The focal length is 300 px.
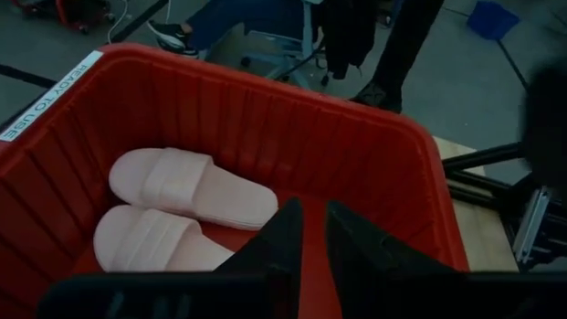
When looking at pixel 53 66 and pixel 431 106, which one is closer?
pixel 53 66

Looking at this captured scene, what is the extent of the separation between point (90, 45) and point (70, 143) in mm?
2169

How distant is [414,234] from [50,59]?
2333mm

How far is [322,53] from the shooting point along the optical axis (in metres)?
1.780

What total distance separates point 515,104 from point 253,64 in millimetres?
2572

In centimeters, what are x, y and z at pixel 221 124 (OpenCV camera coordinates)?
(-9.1, -5.0, 43.2)

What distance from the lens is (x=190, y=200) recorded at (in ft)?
1.319

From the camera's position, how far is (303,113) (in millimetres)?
399

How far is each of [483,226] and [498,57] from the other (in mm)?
3859

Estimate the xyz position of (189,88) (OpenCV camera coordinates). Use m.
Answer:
(-0.125, -0.095, 0.394)

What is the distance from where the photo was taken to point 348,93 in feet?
7.104

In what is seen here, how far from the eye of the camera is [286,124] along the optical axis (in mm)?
416

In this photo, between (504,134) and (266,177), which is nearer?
(266,177)

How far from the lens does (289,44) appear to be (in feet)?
6.037

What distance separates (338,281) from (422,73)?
3123 millimetres

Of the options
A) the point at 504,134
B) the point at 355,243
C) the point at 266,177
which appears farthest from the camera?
the point at 504,134

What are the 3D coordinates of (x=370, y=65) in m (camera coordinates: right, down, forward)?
(0.742, -0.805, 2.530)

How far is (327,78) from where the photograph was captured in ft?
7.158

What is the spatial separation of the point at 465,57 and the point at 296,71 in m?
2.308

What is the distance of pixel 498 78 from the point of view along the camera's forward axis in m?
3.122

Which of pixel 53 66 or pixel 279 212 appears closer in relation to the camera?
pixel 279 212

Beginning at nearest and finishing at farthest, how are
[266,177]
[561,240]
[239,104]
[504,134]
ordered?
[239,104]
[266,177]
[561,240]
[504,134]

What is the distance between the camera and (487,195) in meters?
0.628
